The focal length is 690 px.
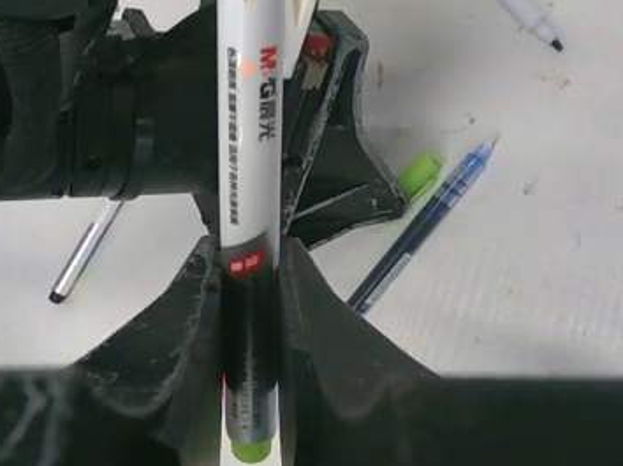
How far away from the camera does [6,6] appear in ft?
0.411

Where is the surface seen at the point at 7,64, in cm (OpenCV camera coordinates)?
(-6.4, -3.6, 13.8)

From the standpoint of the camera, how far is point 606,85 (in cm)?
29.1

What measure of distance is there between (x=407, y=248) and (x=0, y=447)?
0.956 feet

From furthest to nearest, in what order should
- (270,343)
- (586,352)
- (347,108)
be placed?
1. (586,352)
2. (347,108)
3. (270,343)

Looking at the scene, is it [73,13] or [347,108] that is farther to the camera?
[347,108]

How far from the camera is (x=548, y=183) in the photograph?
296 millimetres

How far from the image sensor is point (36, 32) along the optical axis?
13.2cm

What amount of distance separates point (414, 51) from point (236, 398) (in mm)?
251

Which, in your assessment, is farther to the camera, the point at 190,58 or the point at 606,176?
the point at 606,176

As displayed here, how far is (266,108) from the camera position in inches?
4.07

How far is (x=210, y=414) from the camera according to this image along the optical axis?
0.091 m

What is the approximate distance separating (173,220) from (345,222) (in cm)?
14.0

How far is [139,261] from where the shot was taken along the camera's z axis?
0.406 m

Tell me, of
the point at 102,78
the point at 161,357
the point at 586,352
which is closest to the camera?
the point at 161,357

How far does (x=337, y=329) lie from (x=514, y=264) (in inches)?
8.54

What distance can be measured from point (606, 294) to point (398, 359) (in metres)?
0.216

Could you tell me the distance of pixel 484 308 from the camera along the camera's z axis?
299mm

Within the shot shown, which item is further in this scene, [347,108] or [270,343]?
[347,108]

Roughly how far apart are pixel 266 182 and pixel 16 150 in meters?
0.097

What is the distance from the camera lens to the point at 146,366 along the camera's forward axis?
80 mm

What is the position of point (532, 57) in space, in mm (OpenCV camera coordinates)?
(99, -79, 309)

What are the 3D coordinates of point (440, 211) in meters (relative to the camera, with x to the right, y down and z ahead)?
(0.057, -0.010, 0.313)
